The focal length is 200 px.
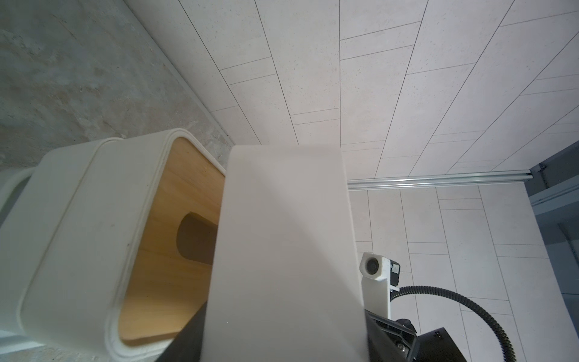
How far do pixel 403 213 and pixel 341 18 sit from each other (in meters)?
0.67

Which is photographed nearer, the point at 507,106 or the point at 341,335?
the point at 341,335

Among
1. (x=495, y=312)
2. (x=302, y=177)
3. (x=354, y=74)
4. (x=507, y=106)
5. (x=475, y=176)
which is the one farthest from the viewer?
(x=475, y=176)

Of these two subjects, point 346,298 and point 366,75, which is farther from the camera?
point 366,75

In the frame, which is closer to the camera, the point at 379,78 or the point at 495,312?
the point at 379,78

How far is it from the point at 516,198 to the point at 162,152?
1.08m

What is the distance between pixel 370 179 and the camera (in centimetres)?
82.3

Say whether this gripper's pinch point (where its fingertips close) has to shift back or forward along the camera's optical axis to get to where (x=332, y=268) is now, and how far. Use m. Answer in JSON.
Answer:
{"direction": "back", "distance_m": 0.024}

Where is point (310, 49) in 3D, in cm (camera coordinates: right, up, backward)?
(5.6, 25.1, -38.4)

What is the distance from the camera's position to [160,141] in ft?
0.40

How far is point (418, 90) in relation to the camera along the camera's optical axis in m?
0.45

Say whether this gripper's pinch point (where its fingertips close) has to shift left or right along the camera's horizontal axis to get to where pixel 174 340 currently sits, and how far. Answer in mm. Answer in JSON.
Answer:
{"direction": "left", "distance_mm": 34}

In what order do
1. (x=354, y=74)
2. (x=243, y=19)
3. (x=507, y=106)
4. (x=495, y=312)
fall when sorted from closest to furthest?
(x=243, y=19), (x=354, y=74), (x=507, y=106), (x=495, y=312)

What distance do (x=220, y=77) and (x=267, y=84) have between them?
4.09 inches

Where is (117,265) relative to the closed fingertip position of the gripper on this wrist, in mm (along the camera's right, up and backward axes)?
(-78, 17, 0)

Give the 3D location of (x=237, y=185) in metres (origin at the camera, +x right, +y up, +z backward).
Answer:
(-0.018, 0.002, -0.084)

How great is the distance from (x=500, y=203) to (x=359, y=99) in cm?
68.6

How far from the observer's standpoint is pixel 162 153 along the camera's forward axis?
11.8cm

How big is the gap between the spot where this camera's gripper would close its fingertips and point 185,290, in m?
0.07

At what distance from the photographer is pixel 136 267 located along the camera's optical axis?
0.327 feet

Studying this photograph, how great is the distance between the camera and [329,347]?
6.3 cm

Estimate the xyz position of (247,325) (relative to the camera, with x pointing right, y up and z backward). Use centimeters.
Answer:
(-1.1, -4.1, -6.6)

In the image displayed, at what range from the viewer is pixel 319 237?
0.247 ft

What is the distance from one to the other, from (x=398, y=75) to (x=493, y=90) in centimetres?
21.8

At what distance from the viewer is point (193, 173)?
14.2 cm

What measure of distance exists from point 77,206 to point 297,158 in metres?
0.14

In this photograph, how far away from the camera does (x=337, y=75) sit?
1.409 feet
